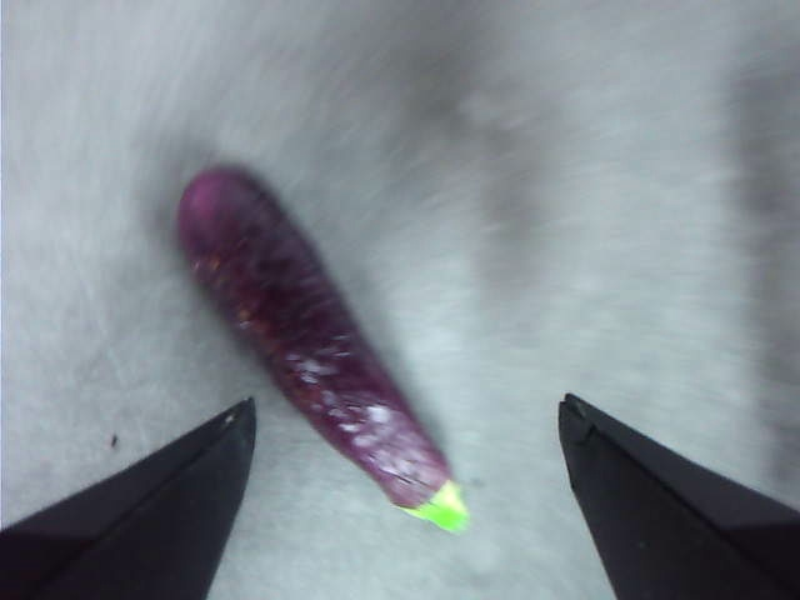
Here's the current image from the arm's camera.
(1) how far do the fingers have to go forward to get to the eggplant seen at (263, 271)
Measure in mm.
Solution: About 87 mm
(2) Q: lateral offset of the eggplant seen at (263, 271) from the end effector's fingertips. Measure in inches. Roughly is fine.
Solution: Left: 2 in
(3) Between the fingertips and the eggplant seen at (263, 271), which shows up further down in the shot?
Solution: The fingertips
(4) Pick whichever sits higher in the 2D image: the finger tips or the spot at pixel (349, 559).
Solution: The finger tips
